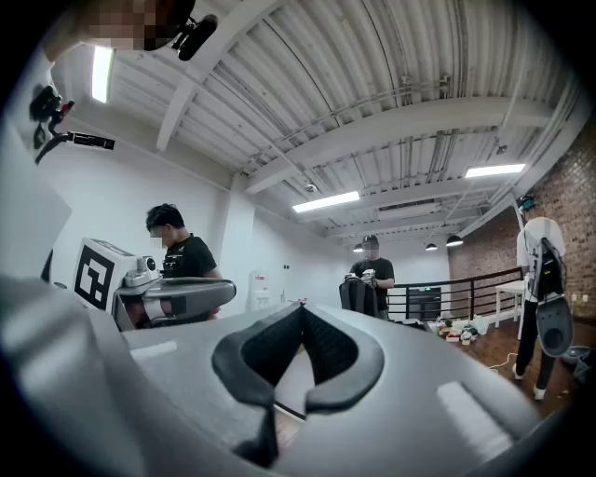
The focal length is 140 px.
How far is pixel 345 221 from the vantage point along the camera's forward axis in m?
4.694

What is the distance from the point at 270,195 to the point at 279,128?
1740 millimetres

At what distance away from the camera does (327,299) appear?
195.54 inches

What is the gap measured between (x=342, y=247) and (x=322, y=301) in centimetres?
262.4

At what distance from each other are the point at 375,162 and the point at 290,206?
7.708 feet

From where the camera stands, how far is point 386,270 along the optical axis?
1.268 m

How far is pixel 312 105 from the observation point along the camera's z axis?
1284 millimetres

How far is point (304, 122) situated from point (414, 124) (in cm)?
128.5

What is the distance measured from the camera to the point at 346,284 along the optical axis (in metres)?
1.045

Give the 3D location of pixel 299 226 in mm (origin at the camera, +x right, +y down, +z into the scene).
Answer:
(-61, -254, 4070)

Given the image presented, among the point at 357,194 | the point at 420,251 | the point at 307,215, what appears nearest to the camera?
the point at 357,194

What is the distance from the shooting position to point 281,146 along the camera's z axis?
6.188 ft

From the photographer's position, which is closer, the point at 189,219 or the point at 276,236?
the point at 189,219

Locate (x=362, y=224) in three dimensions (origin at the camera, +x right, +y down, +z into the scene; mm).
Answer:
(2152, -372, 4712)

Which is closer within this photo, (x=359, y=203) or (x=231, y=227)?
(x=231, y=227)

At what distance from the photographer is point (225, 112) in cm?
129.0

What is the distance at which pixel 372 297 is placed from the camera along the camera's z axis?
93.6 centimetres
